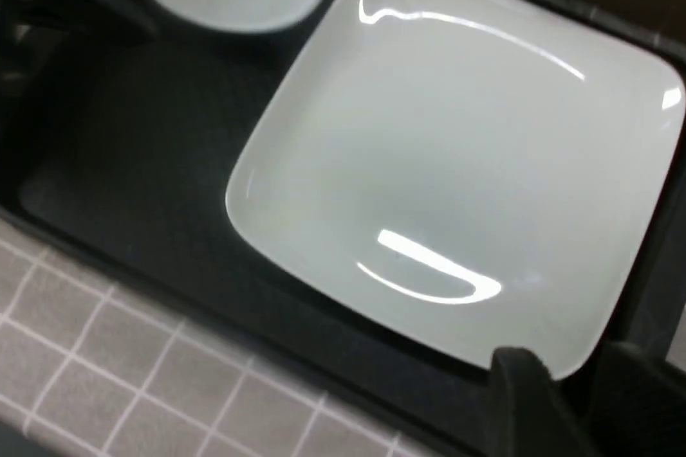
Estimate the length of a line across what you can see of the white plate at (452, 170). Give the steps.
Physical size ≈ 24.0 cm
Edges: (278, 90), (640, 241)
Size in the image = √((640 − 278)² + (241 − 90)²) = 392 px
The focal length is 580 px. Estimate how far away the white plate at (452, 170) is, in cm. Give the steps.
Distance = focal length × physical size / size in the image = 580 × 24.0 / 392 = 35.5 cm
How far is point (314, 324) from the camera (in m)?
0.346
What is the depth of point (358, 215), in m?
0.363
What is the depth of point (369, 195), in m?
0.366
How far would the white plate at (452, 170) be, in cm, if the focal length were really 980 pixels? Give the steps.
Distance = focal length × physical size / size in the image = 980 × 24.0 / 392 = 60.0 cm
